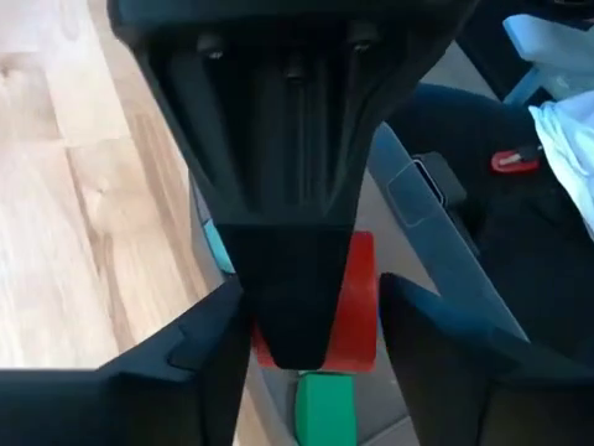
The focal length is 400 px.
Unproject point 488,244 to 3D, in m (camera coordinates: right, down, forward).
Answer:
(0.291, 0.033, 0.621)

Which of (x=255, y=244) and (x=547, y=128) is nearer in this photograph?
(x=255, y=244)

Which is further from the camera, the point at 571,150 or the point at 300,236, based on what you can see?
the point at 571,150

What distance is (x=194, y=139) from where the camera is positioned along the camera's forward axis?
0.211 ft

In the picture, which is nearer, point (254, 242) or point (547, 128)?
point (254, 242)

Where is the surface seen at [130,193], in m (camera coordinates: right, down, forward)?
(-0.117, -0.020, 0.276)

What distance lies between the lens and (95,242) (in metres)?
0.252

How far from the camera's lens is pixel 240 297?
8.9 cm

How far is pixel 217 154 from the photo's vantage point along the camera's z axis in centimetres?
6.6

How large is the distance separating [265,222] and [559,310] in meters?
0.671

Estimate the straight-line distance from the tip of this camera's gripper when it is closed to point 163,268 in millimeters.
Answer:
175

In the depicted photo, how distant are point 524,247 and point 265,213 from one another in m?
0.670

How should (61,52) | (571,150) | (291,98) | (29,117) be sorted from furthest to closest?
(571,150) → (61,52) → (29,117) → (291,98)

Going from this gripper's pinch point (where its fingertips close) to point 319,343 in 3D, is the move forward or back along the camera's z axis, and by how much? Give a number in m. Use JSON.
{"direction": "back", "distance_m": 0.019}

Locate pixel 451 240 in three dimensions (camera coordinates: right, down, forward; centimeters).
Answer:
(9.5, 1.1, 25.2)

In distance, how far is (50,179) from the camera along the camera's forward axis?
26.2cm

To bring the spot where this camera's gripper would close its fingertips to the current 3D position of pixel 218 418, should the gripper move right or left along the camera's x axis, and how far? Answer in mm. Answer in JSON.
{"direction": "left", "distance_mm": 20}

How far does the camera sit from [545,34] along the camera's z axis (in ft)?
2.366

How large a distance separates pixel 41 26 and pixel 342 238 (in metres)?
0.368

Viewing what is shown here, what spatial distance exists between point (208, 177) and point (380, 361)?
24.0 cm

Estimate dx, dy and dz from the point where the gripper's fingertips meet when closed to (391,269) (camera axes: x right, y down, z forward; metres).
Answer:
(0.067, 0.016, 0.201)

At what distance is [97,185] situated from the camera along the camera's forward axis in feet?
0.889

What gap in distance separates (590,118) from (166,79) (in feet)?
2.698

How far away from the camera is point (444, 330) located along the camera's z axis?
0.074 metres

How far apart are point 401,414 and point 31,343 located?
0.746 ft

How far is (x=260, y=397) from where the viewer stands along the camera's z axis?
23.3 cm

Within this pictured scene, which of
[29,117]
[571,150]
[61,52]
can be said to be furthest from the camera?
[571,150]
